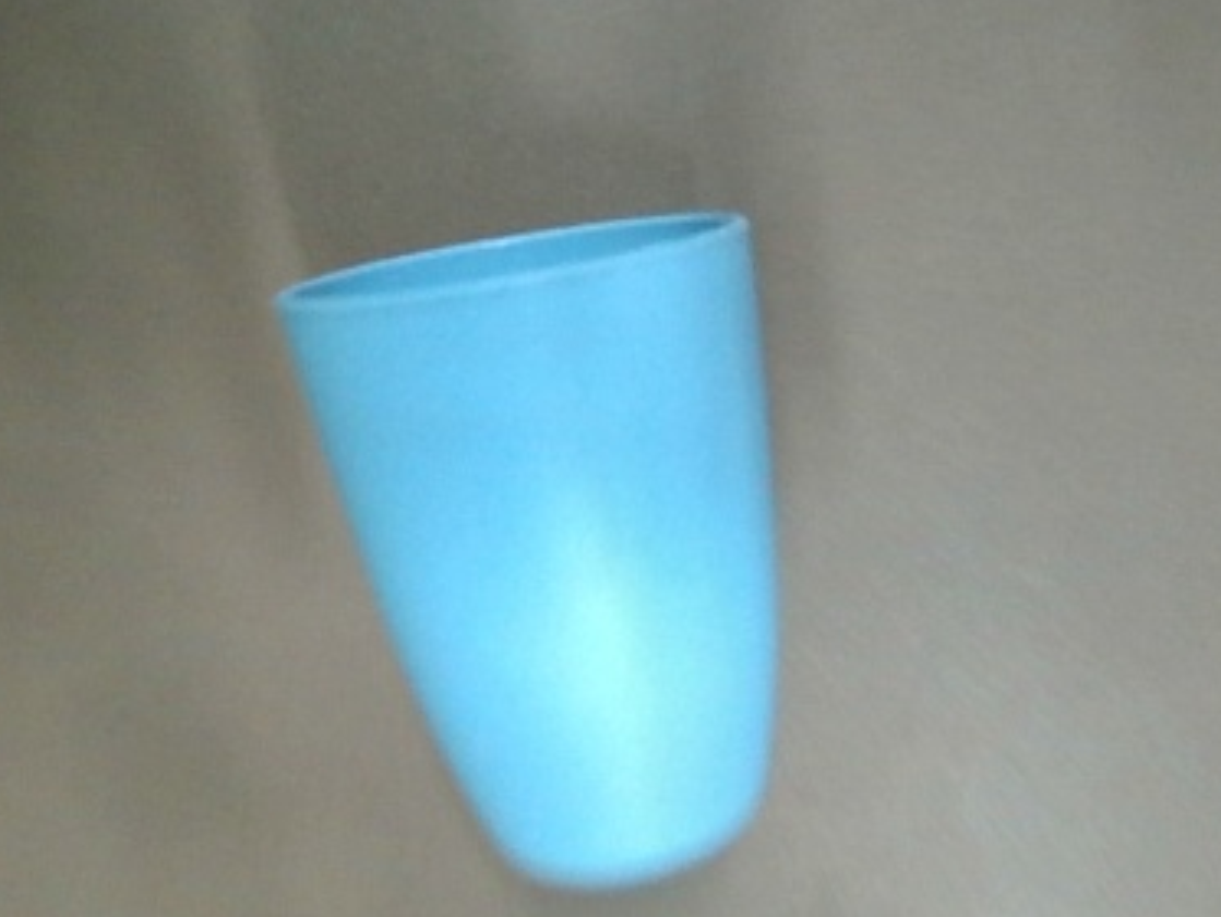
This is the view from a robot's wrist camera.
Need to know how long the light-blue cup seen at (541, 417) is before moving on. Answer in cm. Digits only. 12.2
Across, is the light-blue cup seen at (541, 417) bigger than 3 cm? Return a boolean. True
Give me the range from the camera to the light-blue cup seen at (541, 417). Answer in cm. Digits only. 19.4
